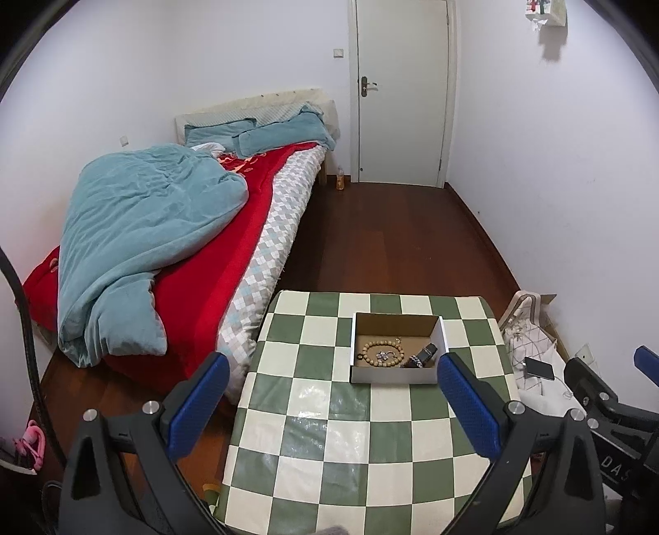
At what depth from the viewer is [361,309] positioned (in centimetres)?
60.2

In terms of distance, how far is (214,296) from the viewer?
0.569 m

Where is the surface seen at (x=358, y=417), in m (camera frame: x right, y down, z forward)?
(0.047, 0.249, 0.408)

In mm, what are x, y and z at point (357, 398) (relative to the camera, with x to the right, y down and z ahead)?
(48, 224, 436)

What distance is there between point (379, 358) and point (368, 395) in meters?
0.085

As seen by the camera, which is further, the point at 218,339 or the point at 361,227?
the point at 361,227

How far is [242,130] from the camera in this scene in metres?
1.842

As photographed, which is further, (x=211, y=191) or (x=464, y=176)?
(x=464, y=176)

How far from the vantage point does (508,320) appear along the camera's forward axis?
80.8cm

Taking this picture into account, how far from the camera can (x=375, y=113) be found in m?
1.868

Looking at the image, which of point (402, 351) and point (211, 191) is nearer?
point (402, 351)

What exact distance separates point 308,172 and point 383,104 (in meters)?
1.191

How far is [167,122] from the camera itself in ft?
5.855

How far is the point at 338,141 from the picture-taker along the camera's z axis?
2088 millimetres

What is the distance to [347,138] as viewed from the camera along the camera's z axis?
205.7 centimetres

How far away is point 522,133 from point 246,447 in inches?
68.35

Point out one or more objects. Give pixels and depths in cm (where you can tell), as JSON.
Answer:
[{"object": "bead bracelet", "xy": [382, 355]}, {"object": "green-and-white checked table", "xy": [330, 432], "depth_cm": 38.8}, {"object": "bed", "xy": [165, 247], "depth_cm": 59.8}, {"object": "chain", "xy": [415, 361]}]

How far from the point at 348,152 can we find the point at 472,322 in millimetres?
2070
